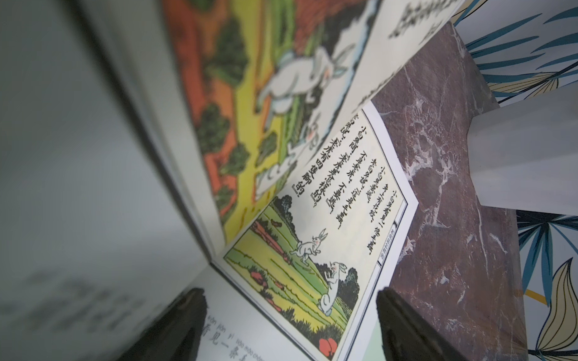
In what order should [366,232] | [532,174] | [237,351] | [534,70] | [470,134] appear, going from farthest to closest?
[534,70], [470,134], [532,174], [366,232], [237,351]

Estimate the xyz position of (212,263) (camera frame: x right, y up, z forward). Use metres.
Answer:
(-0.038, -0.038, 0.105)

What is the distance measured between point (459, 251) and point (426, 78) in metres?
0.229

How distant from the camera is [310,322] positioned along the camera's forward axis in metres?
0.136

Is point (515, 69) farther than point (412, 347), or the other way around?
point (515, 69)

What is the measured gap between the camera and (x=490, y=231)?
39.0 centimetres

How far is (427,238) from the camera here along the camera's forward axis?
0.242 metres

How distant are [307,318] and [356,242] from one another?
64mm

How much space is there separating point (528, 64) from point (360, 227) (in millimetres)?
600

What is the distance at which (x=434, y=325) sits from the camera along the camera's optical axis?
0.763 ft

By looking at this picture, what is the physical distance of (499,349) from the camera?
0.359 metres

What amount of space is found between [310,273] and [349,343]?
6.3 cm

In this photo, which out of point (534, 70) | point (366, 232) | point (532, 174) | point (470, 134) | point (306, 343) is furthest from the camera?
point (534, 70)

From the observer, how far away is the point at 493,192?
33.8cm

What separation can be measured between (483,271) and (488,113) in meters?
0.251

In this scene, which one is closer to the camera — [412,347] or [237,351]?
[412,347]

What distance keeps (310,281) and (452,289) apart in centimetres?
24.6

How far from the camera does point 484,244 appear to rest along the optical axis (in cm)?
36.2

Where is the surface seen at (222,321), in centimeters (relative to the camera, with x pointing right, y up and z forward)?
(-3.3, -6.6, 10.6)

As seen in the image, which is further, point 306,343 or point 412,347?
point 306,343

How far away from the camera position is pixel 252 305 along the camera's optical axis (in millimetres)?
116

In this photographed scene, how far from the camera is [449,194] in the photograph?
290 millimetres

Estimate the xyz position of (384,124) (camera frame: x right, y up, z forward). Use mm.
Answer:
(94, 52, 206)
